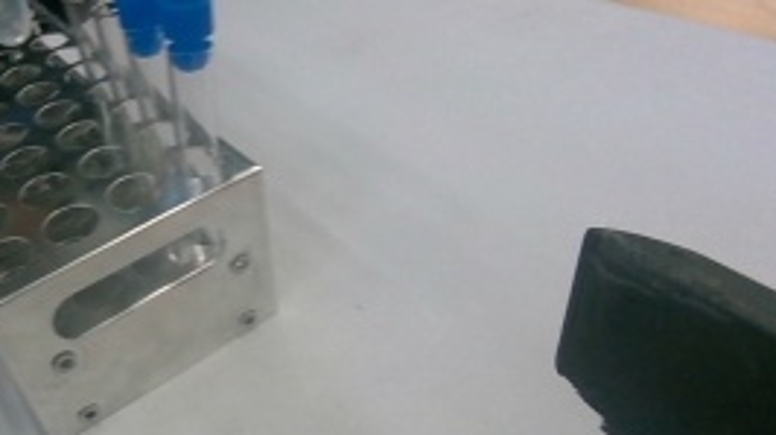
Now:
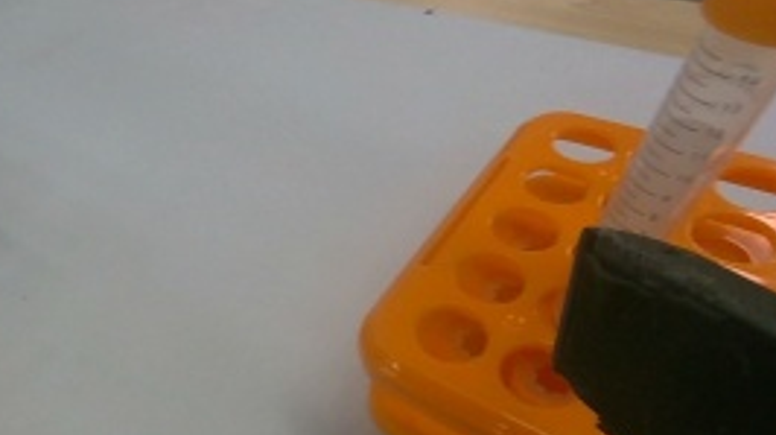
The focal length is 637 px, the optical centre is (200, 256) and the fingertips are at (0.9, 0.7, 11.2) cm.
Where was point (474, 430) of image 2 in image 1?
out of view
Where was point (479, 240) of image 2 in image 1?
out of view
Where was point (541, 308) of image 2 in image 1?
out of view
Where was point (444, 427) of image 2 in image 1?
out of view
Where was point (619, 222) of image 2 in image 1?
out of view
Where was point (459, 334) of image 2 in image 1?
out of view
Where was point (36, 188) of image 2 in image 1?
[360, 192]
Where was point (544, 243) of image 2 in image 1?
out of view
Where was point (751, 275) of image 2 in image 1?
out of view
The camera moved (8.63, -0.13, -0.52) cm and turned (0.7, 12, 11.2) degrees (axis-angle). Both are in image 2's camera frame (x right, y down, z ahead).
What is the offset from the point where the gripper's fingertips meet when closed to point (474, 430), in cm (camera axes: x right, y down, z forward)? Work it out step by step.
In image 1: out of view, so can't triangulate
Estimated depth ≈ 15.4 cm
Right of the camera = (x − centre x) × depth / focal length = (474 − 200) × 15.4 / 637 = 6.6 cm
Down from the camera = (y − centre y) × depth / focal length = (430 − 256) × 15.4 / 637 = 4.2 cm
Offset = (right, down, depth) − fingertips = (6.6, 4.2, 15.4) − (0.9, 0.7, 11.2) = (5.7, 3.5, 4.2) cm
Between the fingers? no
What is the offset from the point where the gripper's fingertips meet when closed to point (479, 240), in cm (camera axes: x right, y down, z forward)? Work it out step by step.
In image 1: out of view, so can't triangulate
Estimated depth ≈ 18.2 cm
Right of the camera = (x − centre x) × depth / focal length = (479 − 200) × 18.2 / 637 = 8.0 cm
Down from the camera = (y − centre y) × depth / focal length = (240 − 256) × 18.2 / 637 = -0.5 cm
Offset = (right, down, depth) − fingertips = (8.0, -0.5, 18.2) − (0.9, 0.7, 11.2) = (7.1, -1.2, 7.0) cm
Between the fingers? no
